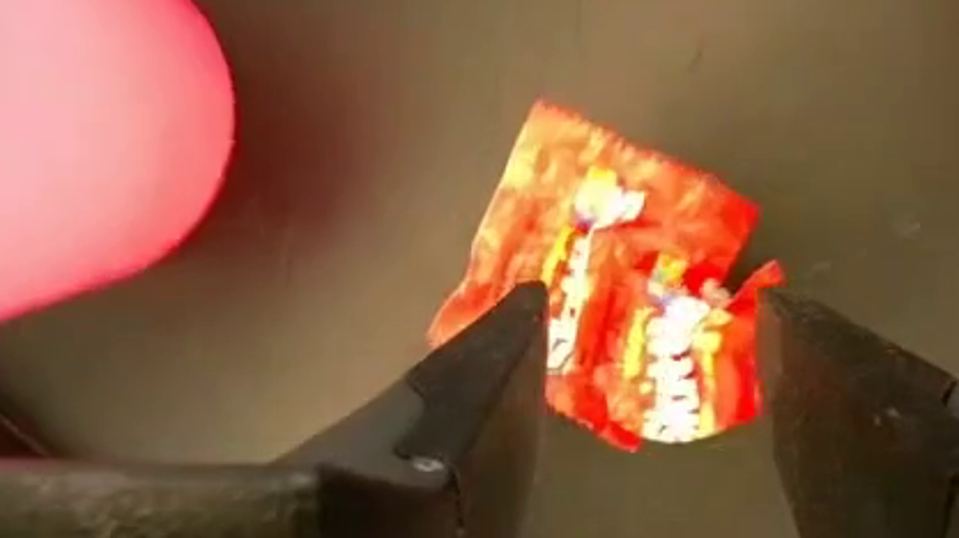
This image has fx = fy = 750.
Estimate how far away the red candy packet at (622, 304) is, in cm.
23.5
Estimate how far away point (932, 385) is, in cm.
7.1
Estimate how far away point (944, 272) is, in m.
0.232
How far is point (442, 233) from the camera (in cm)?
24.4
